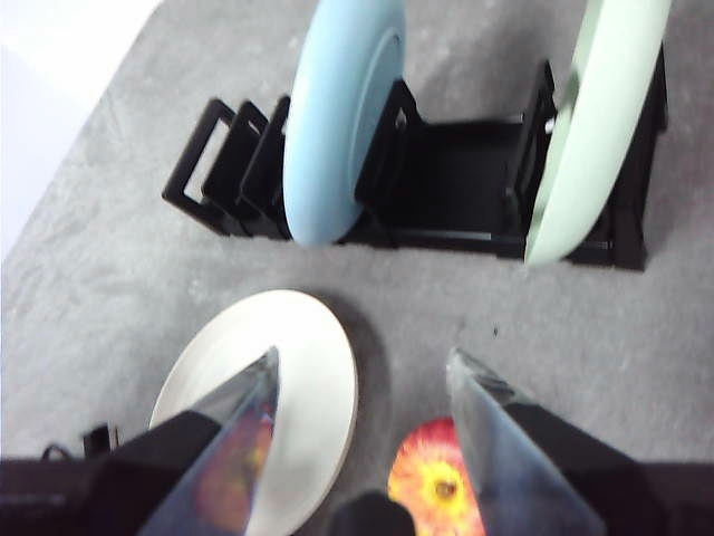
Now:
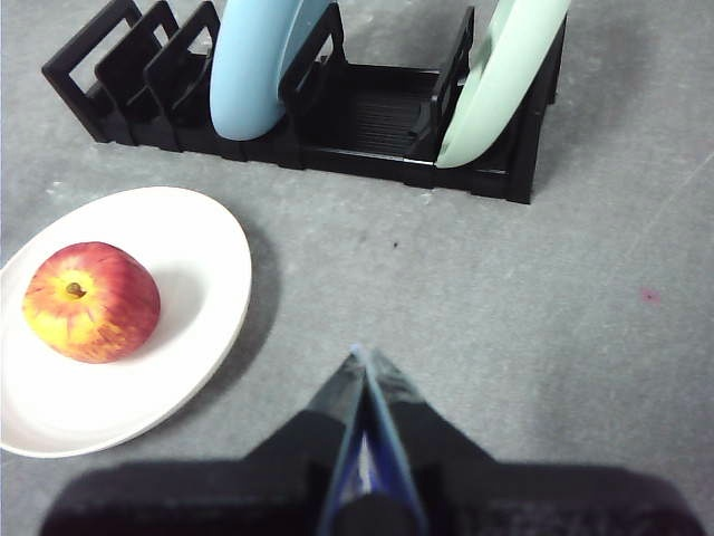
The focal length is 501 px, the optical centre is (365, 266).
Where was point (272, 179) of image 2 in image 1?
[369, 262]
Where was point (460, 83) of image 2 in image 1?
[547, 127]
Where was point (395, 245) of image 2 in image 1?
[495, 332]
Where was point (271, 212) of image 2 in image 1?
[372, 301]
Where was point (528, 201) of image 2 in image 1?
[642, 268]
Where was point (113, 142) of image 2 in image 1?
[232, 236]
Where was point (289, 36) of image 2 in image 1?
[352, 159]
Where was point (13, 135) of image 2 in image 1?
[157, 237]
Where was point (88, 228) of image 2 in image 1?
[223, 335]
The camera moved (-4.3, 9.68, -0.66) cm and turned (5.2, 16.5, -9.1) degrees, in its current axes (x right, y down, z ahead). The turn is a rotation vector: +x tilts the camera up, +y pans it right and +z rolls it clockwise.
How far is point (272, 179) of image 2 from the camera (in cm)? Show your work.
Same point in image 1: (369, 262)
Lens distortion: small
With the camera's turn undone = (369, 262) rotated by (-5.2, -16.5, 9.1) degrees = (218, 297)
Shift in y = 297 − 179 = 118 px
Pixels from centre = 297 − 266 = 31 px
Depth = (focal length × move down − pixels from centre × move ahead) / shift = (501 × 9.68 − 31 × (-0.66)) / 118 = (4849.68 − (-20.46)) / 118 = 4870.14 / 118 = 41.3 cm
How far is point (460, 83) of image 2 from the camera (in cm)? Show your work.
Same point in image 1: (547, 127)
Lens distortion: small
With the camera's turn undone = (547, 127) rotated by (-5.2, -16.5, 9.1) degrees = (408, 199)
Shift in y = 199 − 83 = 116 px
Pixels from centre = 199 − 266 = -67 px
Depth = (focal length × move down − pixels from centre × move ahead) / shift = (501 × 9.68 − (-67) × (-0.66)) / 116 = (4849.68 − 44.22) / 116 = 4805.46 / 116 = 41.4 cm
